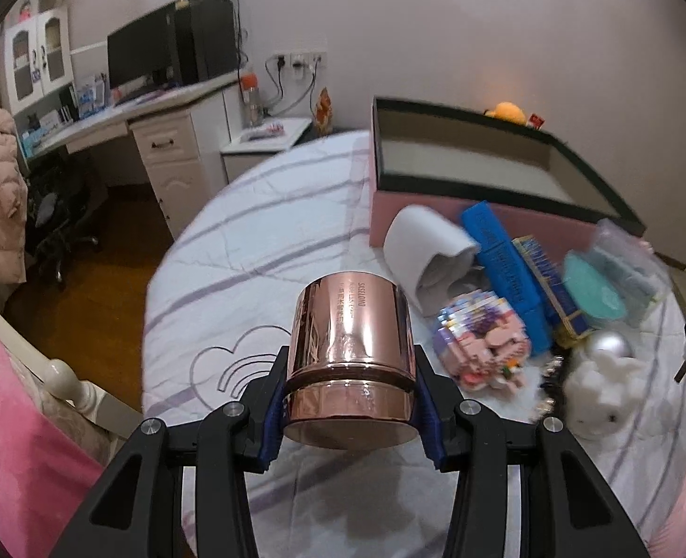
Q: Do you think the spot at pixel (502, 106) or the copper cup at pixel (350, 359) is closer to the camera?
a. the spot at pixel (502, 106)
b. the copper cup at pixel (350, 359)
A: b
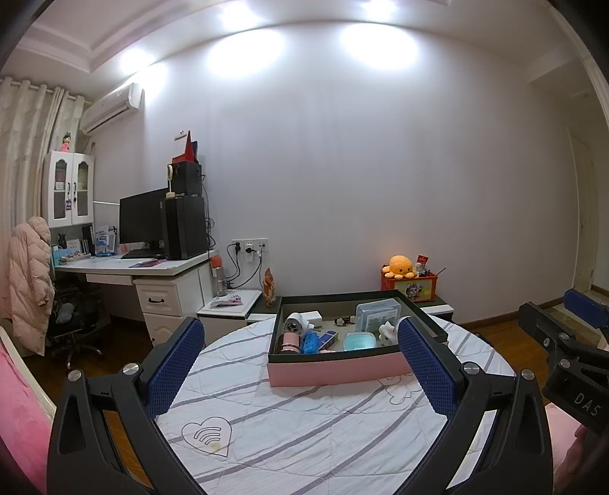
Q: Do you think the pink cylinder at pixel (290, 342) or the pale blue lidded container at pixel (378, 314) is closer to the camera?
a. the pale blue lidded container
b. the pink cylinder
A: b
